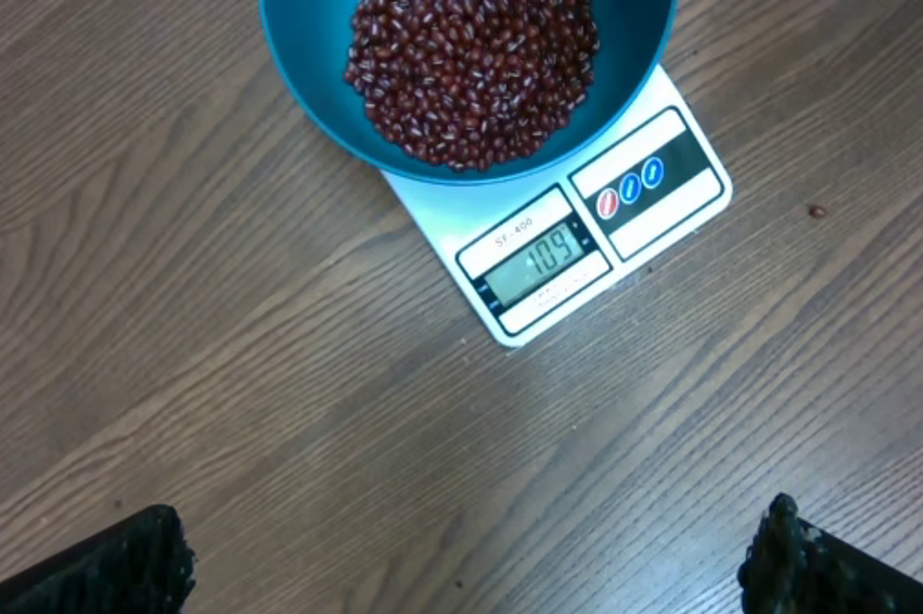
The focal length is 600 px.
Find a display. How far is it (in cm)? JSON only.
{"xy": [552, 253], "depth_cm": 32.1}
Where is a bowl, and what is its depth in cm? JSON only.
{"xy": [300, 35], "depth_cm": 25.8}
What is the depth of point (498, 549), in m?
0.346
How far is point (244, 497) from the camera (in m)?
0.349
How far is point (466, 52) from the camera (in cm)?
28.0
